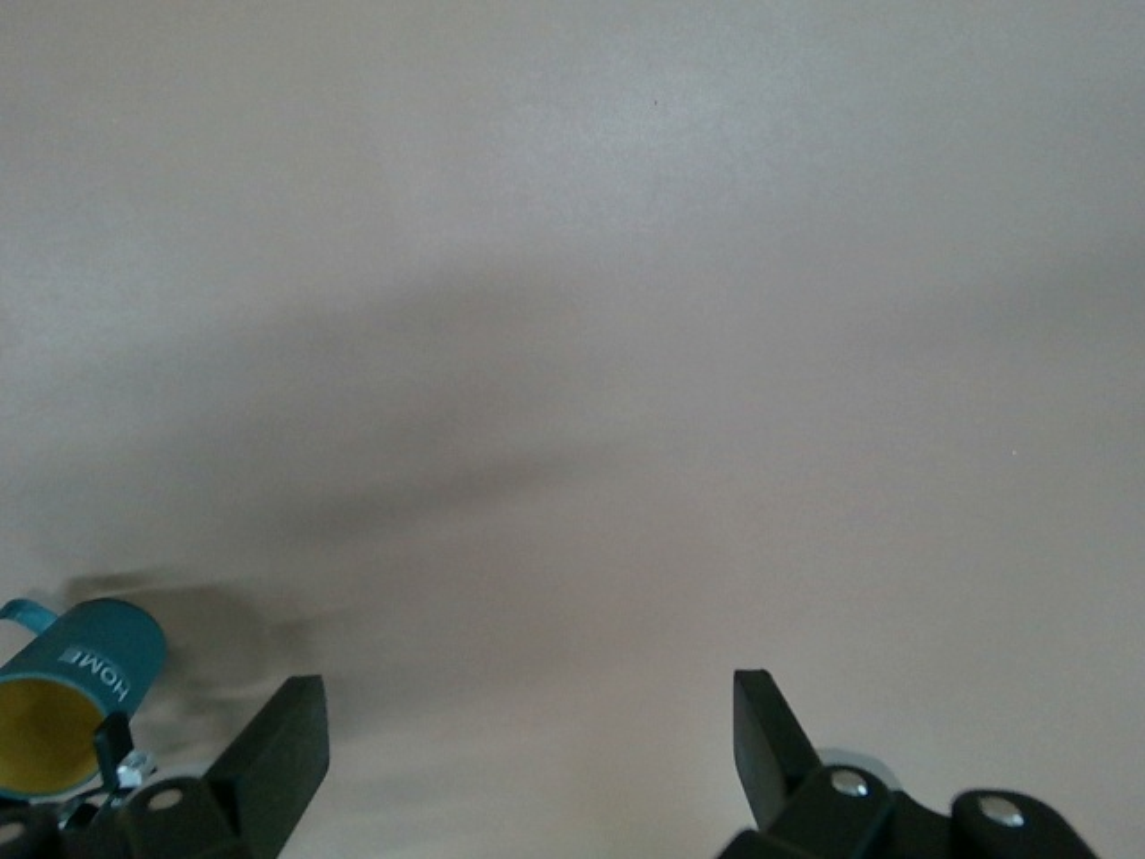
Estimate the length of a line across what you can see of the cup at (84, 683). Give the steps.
Actual size ≈ 11.7 cm
Edges: (84, 603), (84, 786)
Size in the image = 786 - 603 = 183 px
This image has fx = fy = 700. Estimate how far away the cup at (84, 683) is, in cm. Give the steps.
Distance from the camera = focal length × actual size / size in the image = 700 × 11.7 / 183 = 44.8 cm
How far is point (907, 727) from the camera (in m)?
0.539
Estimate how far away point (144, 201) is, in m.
0.400
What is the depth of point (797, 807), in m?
0.100
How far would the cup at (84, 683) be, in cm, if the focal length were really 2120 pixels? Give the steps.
Distance from the camera = focal length × actual size / size in the image = 2120 × 11.7 / 183 = 135.5 cm
